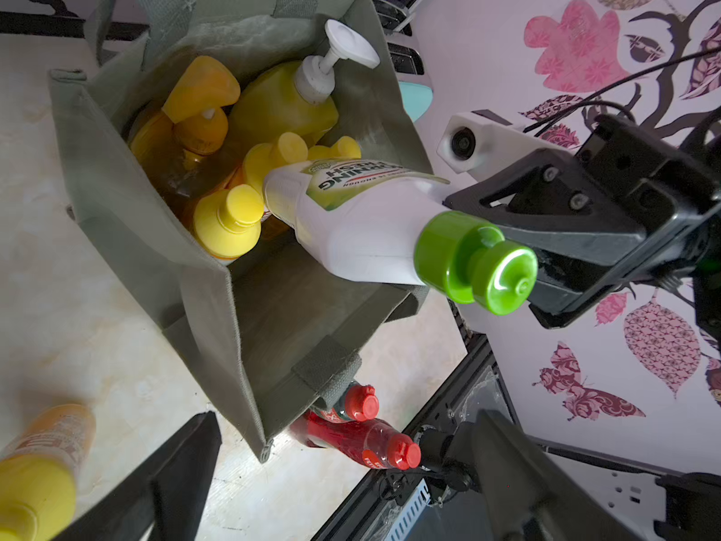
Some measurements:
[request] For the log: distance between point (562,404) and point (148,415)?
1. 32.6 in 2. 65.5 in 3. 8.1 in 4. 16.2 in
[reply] 1.
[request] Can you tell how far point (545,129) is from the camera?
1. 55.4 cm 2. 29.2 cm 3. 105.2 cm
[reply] 1.
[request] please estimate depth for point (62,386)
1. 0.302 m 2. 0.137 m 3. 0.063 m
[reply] 1.
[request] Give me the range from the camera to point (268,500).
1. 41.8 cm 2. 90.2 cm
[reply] 1.
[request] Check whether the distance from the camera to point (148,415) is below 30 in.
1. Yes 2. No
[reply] 1.
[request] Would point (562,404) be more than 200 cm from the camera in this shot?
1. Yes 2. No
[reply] 2.
